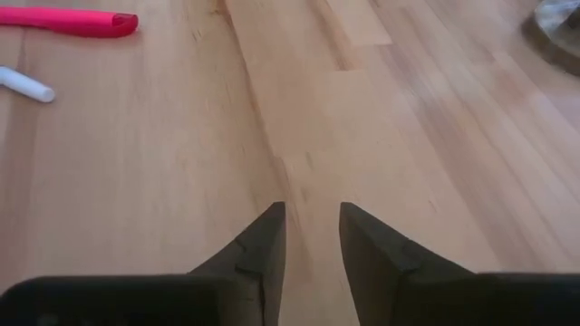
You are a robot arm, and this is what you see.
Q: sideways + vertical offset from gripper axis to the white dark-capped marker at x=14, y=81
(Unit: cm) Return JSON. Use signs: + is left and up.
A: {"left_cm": 16.2, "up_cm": 4.2}
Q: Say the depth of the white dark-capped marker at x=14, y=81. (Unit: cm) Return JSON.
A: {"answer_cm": 16.2}
